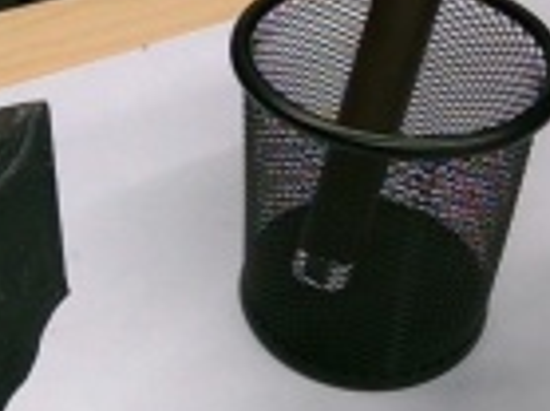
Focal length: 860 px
Point [172, 33] sits 44.8 centimetres from the camera.
Along the camera's viewing axis, point [251, 128] is 23.3 centimetres out.
Between point [77, 227] and point [164, 361], the one more in the foreground is point [164, 361].
Measured from the camera, point [286, 365] is 27.1 centimetres away.
Looking through the camera, point [358, 100] is about 23.5 centimetres away.
Judging by eye, point [516, 246] is 31.1 centimetres from the camera.
